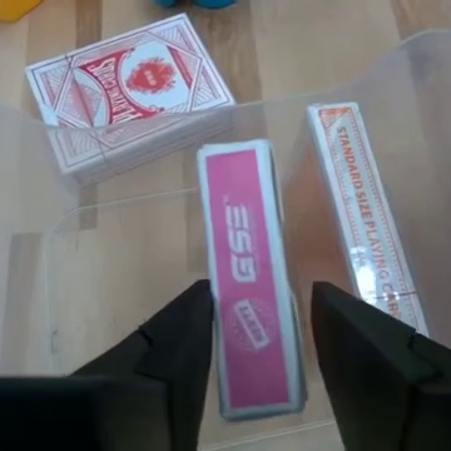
The correct sideways move for the gripper to avoid the red-and-white card pack at pixel (143, 75) is to the right.
toward the pink-and-white card pack at pixel (263, 392), the camera-relative depth direction for the red-and-white card pack at pixel (143, 75): closer
Considering only the image's vertical axis, the way the pink-and-white card pack at pixel (263, 392) lies from the red-and-white card pack at pixel (143, 75) is down.
The horizontal direction the pink-and-white card pack at pixel (263, 392) must move in the image to reach the red-and-white card pack at pixel (143, 75) is left.
